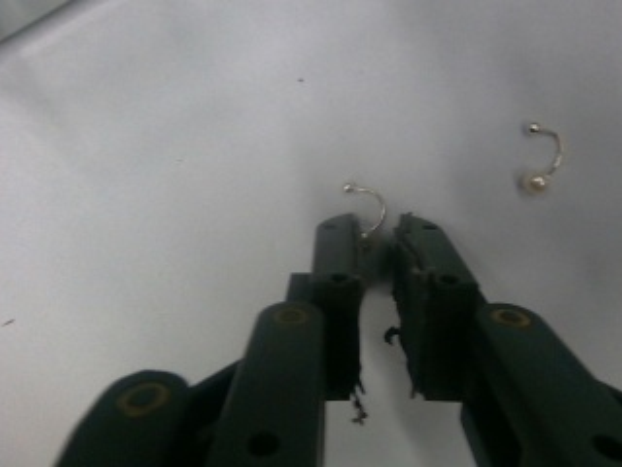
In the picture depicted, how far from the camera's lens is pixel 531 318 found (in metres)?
0.069

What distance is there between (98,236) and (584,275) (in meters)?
0.129

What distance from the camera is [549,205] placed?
0.103m

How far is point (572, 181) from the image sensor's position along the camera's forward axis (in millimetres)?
101

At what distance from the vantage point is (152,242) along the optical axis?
11.2 centimetres

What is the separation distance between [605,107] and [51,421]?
177mm

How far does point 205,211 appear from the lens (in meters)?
0.108

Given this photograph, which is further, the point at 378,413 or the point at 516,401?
the point at 378,413

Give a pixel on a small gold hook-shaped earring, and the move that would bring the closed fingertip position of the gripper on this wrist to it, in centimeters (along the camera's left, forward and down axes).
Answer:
(383, 211), offset (-0.4, -0.6, -1.4)

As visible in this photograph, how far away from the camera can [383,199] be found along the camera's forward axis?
10.5cm

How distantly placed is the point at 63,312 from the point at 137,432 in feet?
0.265

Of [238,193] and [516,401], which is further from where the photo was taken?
[238,193]

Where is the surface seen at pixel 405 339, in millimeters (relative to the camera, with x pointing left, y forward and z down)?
(-19, 84, 21)

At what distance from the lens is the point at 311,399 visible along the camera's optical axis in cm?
5.5

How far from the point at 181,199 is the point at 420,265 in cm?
6.2

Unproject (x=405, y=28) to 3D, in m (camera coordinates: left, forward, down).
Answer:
(-0.021, 0.092, -0.045)

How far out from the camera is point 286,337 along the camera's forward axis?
0.068 m

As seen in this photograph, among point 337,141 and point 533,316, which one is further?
point 337,141
